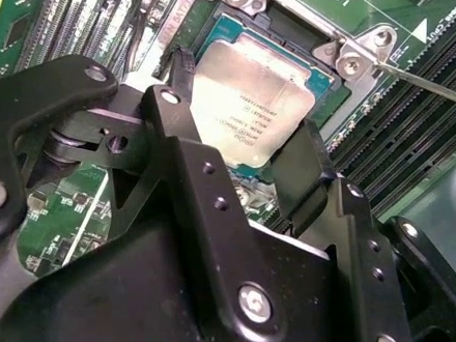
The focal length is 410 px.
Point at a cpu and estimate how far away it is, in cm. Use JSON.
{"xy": [248, 110], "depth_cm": 14.5}
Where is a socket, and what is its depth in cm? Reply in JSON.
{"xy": [323, 85], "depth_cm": 14.7}
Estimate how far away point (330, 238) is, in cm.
10.3
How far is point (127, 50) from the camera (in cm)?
14.5
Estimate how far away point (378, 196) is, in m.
0.173
